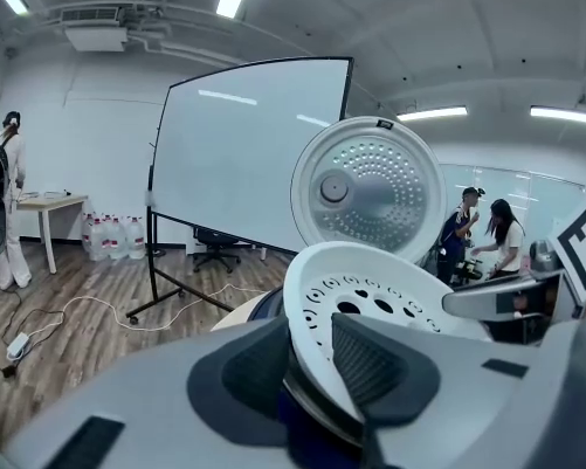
Prompt: Distance from camera to the whiteboard located at (x=249, y=151): does it exceed 100 cm? (yes/no)
Response: No

Prompt: Distance from camera to the point at (x=240, y=228): does it exceed 100 cm? (yes/no)
Response: No

Prompt: Distance from camera to the point at (x=416, y=152): does it exceed 40 cm? (yes/no)
Response: No

Prompt: Distance from camera to the point at (x=428, y=178): does it exceed 10 cm? (yes/no)
Response: Yes

Prompt: Distance from camera to the point at (x=194, y=297): does it exceed 300 cm? (yes/no)
Response: No

